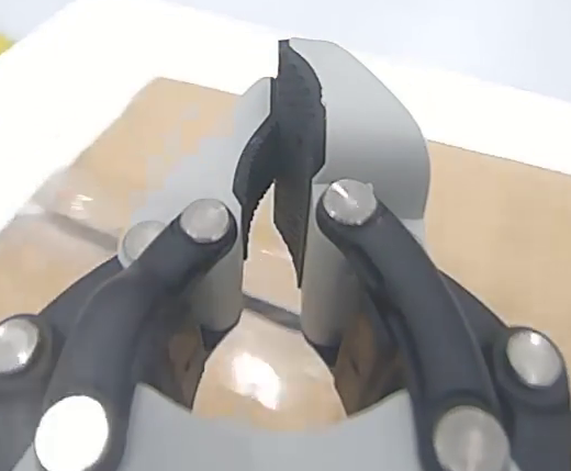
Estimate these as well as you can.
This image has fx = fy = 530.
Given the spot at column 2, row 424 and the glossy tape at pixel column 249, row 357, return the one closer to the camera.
The spot at column 2, row 424

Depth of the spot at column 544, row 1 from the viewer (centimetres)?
149.1 centimetres

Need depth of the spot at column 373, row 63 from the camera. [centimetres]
55.3 centimetres

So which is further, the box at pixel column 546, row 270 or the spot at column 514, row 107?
The spot at column 514, row 107

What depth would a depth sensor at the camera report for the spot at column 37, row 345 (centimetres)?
7.7 centimetres

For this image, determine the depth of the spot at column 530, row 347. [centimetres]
7.8 centimetres

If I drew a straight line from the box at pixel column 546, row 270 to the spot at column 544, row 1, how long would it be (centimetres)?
159.6 centimetres

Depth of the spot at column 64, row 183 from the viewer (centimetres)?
29.7 centimetres

